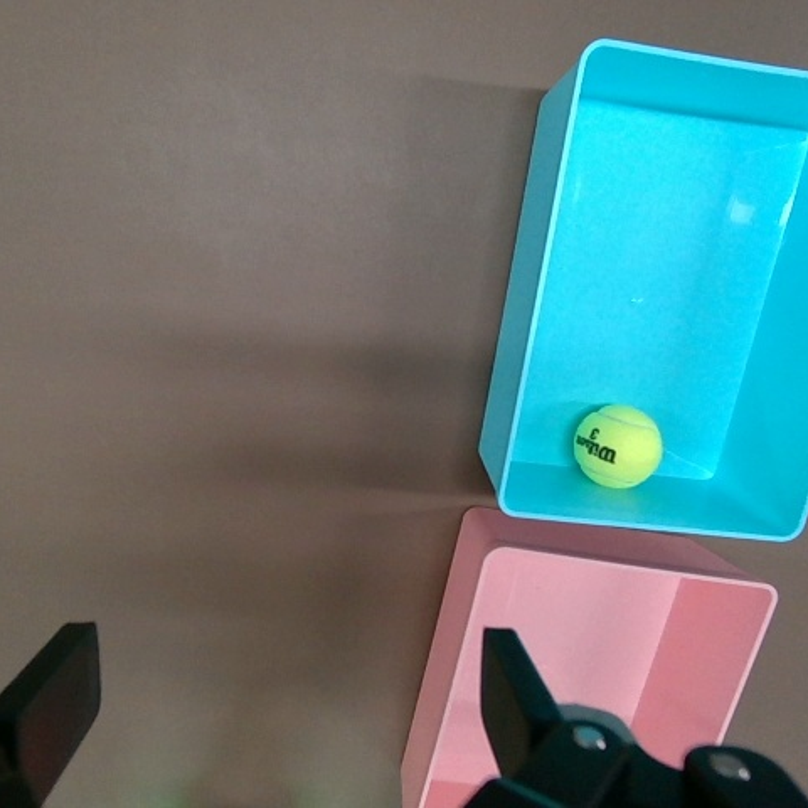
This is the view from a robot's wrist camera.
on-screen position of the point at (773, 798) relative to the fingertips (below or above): below
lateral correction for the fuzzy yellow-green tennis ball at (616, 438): right
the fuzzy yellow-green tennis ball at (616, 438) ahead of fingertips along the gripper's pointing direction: 34.6 centimetres
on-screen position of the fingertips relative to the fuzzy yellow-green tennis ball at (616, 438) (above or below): below
